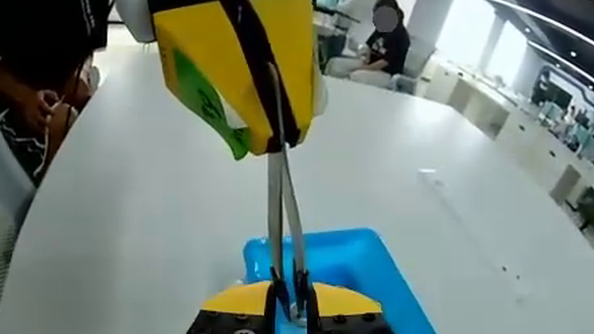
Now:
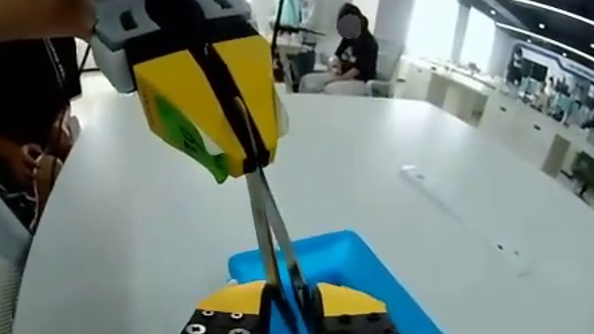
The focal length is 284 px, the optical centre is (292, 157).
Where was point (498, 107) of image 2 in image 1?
[517, 125]
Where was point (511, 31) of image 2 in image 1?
[542, 52]
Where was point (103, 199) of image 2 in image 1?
[116, 157]
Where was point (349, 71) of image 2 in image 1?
[377, 62]
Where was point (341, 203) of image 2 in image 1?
[359, 197]
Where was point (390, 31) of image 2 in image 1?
[424, 29]
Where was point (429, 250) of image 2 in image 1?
[438, 260]
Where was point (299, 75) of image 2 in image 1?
[327, 57]
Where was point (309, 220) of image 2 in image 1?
[325, 212]
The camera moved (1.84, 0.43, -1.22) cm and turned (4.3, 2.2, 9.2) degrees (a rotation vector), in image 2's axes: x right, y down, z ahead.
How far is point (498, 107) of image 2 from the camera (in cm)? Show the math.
Same point in image 1: (517, 125)
Lens distortion: too large to triangulate
Depth ≈ 208.7 cm
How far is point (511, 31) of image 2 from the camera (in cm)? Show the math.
Same point in image 1: (542, 52)
Lens distortion: too large to triangulate
Depth ≈ 414.2 cm
